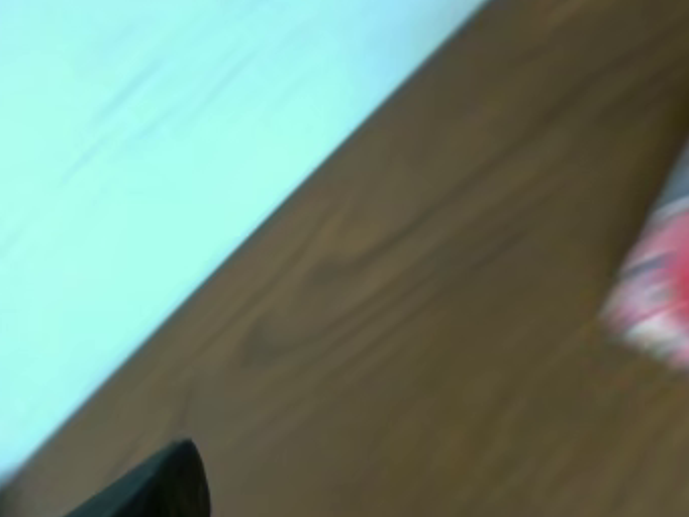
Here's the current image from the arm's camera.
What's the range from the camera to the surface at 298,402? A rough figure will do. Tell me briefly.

Along the camera's viewing axis, the surface at 298,402 is 45cm out.

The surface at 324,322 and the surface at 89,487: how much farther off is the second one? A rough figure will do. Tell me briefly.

Subtracting the depth of the surface at 324,322 from that of the surface at 89,487 gives 8cm.

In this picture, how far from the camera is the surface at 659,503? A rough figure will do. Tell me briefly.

The surface at 659,503 sits 31cm from the camera.

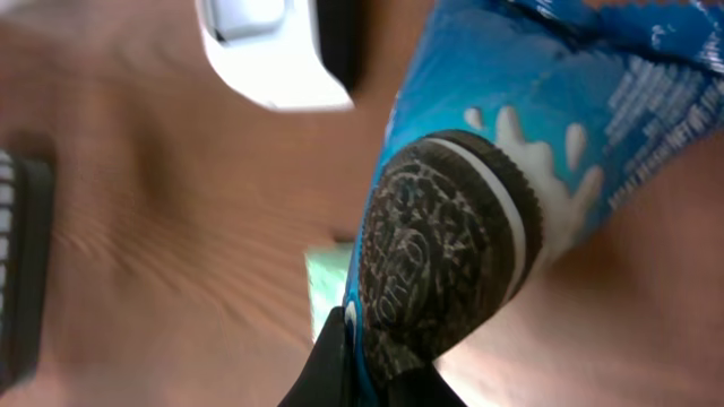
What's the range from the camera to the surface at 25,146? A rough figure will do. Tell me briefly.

Along the camera's viewing axis, the surface at 25,146 is 57cm out.

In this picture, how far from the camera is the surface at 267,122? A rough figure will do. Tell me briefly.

The surface at 267,122 sits 30cm from the camera.

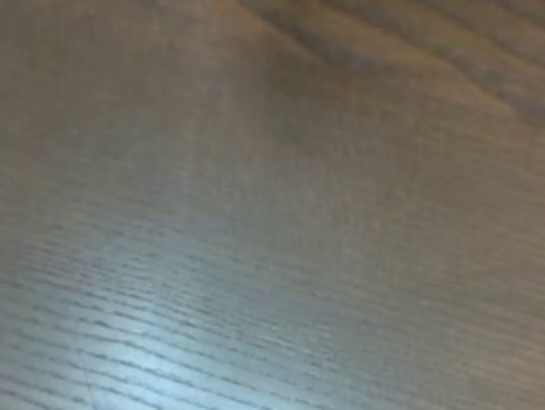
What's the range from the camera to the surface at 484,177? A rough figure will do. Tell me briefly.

Along the camera's viewing axis, the surface at 484,177 is 26cm out.

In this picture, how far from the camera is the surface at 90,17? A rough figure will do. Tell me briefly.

The surface at 90,17 sits 26cm from the camera.

